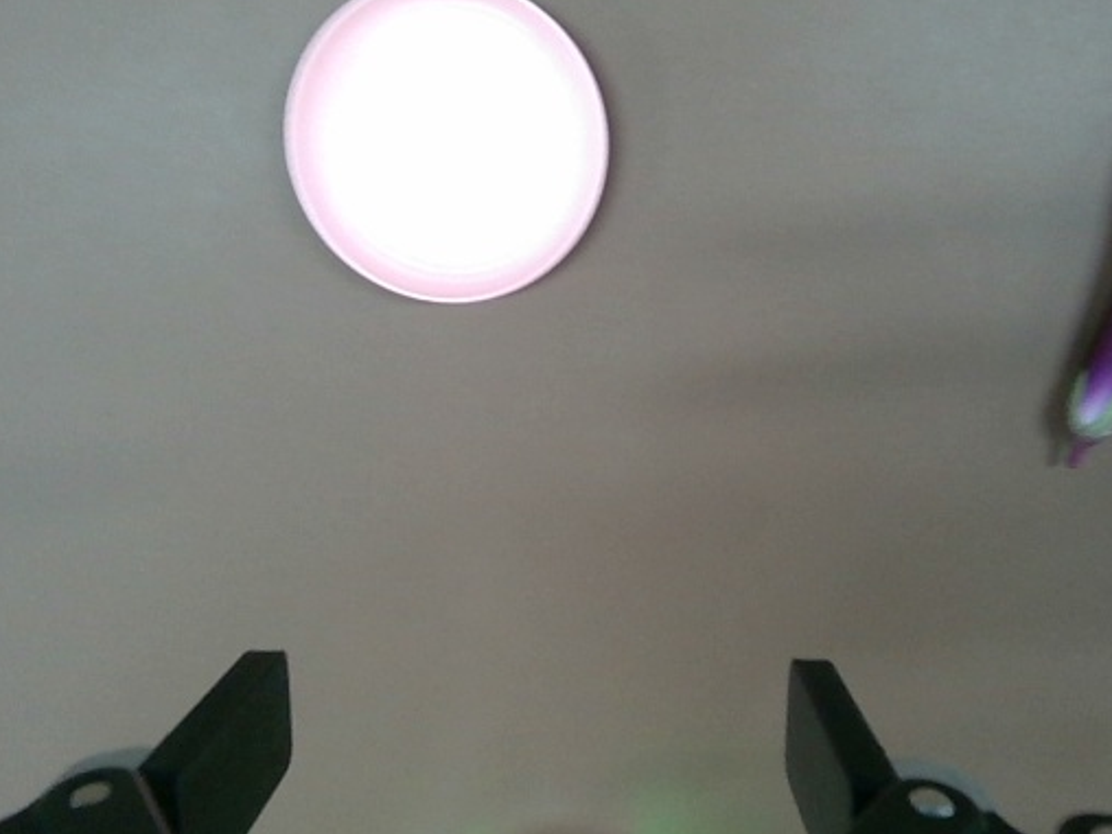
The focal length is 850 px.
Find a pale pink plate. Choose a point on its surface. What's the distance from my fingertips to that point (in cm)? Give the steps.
Where the fingertips would meet: at (540, 708), depth ≈ 16.4 cm
Pale pink plate: at (443, 106), depth ≈ 53.7 cm
Ahead = object depth − fingertip depth = 53.7 − 16.4 = 37.3 cm
Right of the fingertips ≈ -8.5 cm
Down from the fingertips ≈ -24.1 cm
Total distance = √(ahead² + right² + down²) = √(37.3² + (-8.5)² + (-24.1)²) = 45.2 cm
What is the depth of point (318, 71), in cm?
51.8
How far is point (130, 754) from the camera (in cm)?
65.2
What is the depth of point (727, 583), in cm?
64.4
